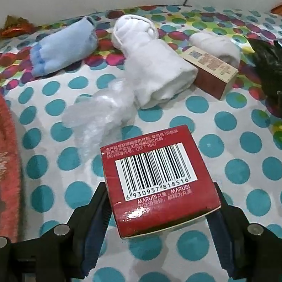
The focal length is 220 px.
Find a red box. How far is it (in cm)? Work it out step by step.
Location: (156, 170)
Edges: (108, 194), (206, 168)
Apparent span = sqrt((206 - 108)**2 + (194 - 168)**2) = 101 px
True span ~ 4.4 cm
Depth = focal length * true span / apparent span = 220 * 4.4 / 101 = 9.6 cm
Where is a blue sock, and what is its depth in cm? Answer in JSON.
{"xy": [64, 49], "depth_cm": 23.5}
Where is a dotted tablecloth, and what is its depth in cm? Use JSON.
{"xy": [252, 174], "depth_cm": 18.3}
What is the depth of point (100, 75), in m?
0.25
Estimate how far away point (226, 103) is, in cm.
22.9
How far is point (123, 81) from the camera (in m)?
0.19
